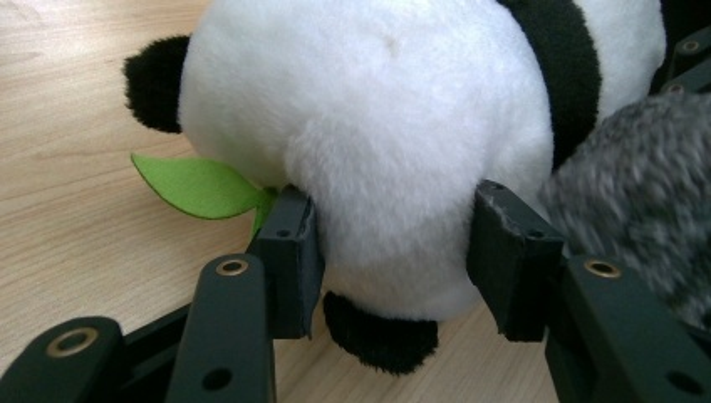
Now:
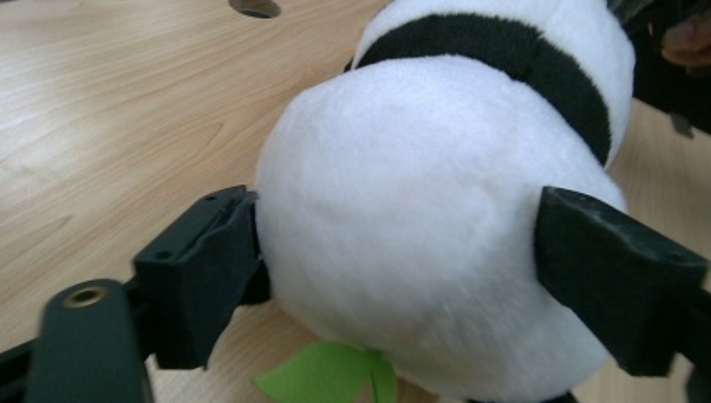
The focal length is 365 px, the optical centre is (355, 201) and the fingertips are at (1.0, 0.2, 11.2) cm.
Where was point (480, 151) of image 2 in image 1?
[399, 13]
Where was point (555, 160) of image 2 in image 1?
[485, 65]
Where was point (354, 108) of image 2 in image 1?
out of view
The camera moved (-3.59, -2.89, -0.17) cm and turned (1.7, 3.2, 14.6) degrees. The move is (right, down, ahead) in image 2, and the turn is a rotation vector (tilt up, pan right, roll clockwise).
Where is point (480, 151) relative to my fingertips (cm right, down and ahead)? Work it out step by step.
In image 1: (399, 13)
Lens distortion: small
Corrected for the turn = (399, 13) rotated by (-1.7, -3.2, -14.6) degrees = (332, 24)
Shift in x = 332 - 480 = -148 px
Pixels from centre = 332 - 355 = -23 px
Depth = (focal length · move right - pixels from centre · move ahead) / shift = (365 · (-3.59) - (-23) · (-0.17)) / (-148) = (-1310.35 - 3.91) / (-148) = -1314.26 / (-148) = 8.9 cm
Right of the camera = (x - centre x) · depth / focal length = (480 - 355) · 8.9 / 365 = 3.0 cm
Down from the camera = (y - centre y) · depth / focal length = (151 - 201) · 8.9 / 365 = -1.2 cm
Offset = (right, down, depth) - fingertips = (3.0, -1.2, 8.9) - (1.0, 0.2, 11.2) = (2.0, -1.4, -2.3) cm
Between the fingers? no
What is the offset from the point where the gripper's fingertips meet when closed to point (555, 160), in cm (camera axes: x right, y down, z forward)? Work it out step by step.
In image 1: (485, 65)
Lens distortion: small
Corrected for the turn = (485, 65) rotated by (-1.7, -3.2, -14.6) degrees = (426, 54)
Shift in x = 426 - 555 = -129 px
Pixels from centre = 426 - 355 = 71 px
Depth = (focal length · move right - pixels from centre · move ahead) / shift = (365 · (-3.59) - 71 · (-0.17)) / (-129) = (-1310.35 - (-12.07)) / (-129) = -1298.28 / (-129) = 10.1 cm
Right of the camera = (x - centre x) · depth / focal length = (555 - 355) · 10.1 / 365 = 5.5 cm
Down from the camera = (y - centre y) · depth / focal length = (160 - 201) · 10.1 / 365 = -1.1 cm
Offset = (right, down, depth) - fingertips = (5.5, -1.1, 10.1) - (1.0, 0.2, 11.2) = (4.5, -1.3, -1.1) cm
Between the fingers? maybe
